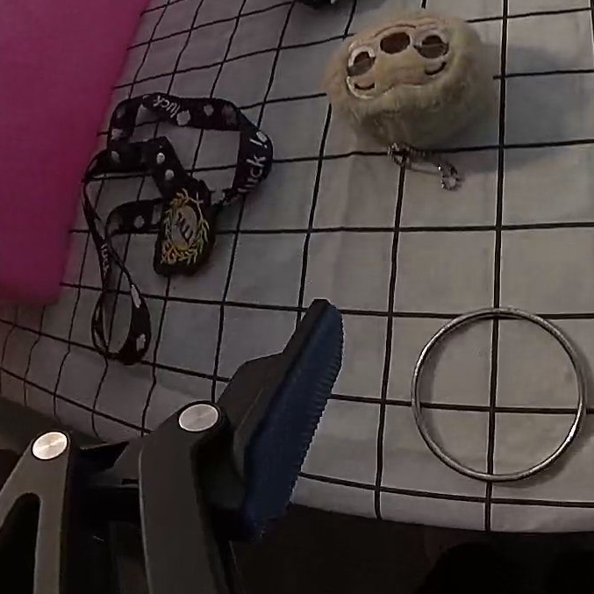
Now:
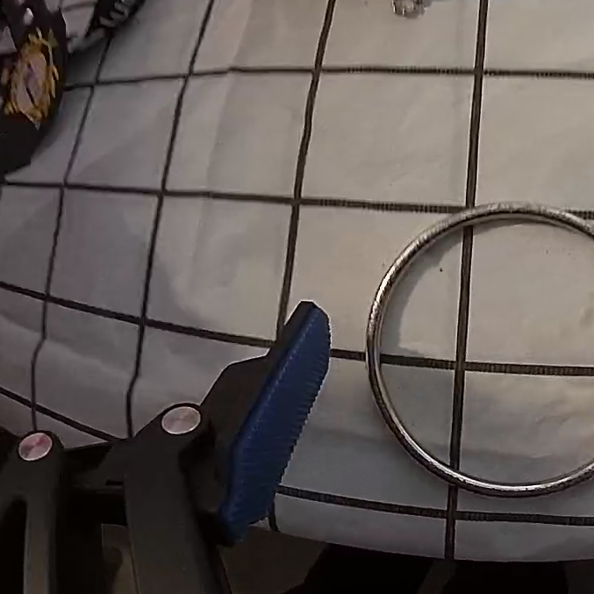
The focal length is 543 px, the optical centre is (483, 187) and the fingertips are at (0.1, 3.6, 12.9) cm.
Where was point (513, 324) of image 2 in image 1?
[522, 382]
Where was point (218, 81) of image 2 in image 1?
[331, 235]
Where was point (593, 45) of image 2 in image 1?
[572, 203]
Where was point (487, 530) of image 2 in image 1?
[509, 510]
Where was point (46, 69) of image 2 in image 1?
[196, 220]
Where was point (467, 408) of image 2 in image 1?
[496, 435]
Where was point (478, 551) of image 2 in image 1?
[505, 524]
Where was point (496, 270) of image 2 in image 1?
[513, 349]
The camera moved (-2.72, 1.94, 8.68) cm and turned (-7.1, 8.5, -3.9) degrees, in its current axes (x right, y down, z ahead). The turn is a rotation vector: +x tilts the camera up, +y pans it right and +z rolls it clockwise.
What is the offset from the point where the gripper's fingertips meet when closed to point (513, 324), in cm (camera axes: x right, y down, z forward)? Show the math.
Match in image 1: (522, 382)
Lens distortion: small
Corrected for the turn = (522, 382) rotated by (7.1, -8.5, 3.9) degrees = (431, 309)
Parallax in x = 431 − 513 = -82 px
Pixels from centre = 431 − 483 = -52 px
Depth = (focal length × move right − pixels from centre × move ahead) ÷ parallax = (543 × (-2.72) − (-52) × 8.68) ÷ (-82) = (-1476.96 − (-451.36)) ÷ (-82) = -1025.6 ÷ (-82) = 12.5 cm
Right of the camera = (x − centre x) × depth ÷ focal length = (513 − 483) × 12.5 ÷ 543 = 0.7 cm
Down from the camera = (y − centre y) × depth ÷ focal length = (324 − 187) × 12.5 ÷ 543 = 3.2 cm
Offset = (right, down, depth) − fingertips = (0.7, 3.2, 12.5) − (0.1, 3.6, 12.9) = (0.6, -0.4, -0.4) cm
Is that point where the fingertips would close? yes
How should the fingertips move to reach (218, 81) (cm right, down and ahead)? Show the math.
Match in image 1: (331, 235)
Lens distortion: too large to triangulate
Estimated depth ≈ 15.2 cm
Right of the camera ≈ -8.3 cm
Down from the camera ≈ -3.3 cm
Offset = (right, down, depth) − fingertips = (-8.3, -3.3, 15.2) − (0.1, 3.6, 12.9) = (-8.4, -6.9, 2.3) cm
Is that point where the fingertips would close? no
